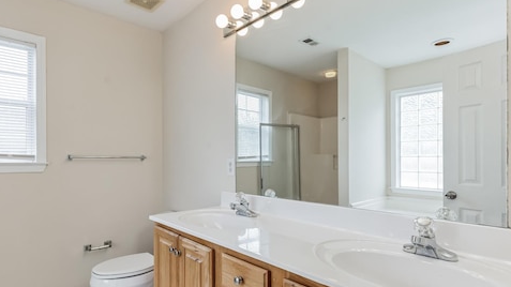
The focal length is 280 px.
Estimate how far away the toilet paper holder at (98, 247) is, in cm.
234.2
